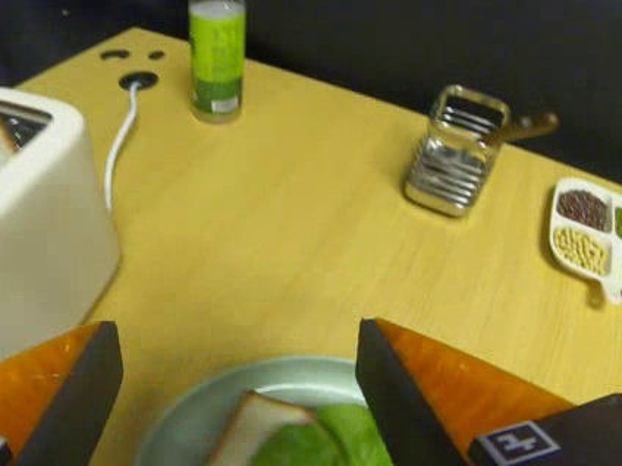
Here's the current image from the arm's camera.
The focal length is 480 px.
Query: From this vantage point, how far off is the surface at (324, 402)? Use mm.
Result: The depth is 311 mm.
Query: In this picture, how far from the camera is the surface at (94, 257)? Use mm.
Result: Approximately 314 mm.
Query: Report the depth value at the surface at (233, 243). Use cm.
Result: About 41.6 cm from the camera.
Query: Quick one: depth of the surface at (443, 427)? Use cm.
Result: About 9.7 cm from the camera.
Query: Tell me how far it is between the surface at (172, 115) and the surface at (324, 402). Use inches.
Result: Roughly 16.6 in in a straight line.
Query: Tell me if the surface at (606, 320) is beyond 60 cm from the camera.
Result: No
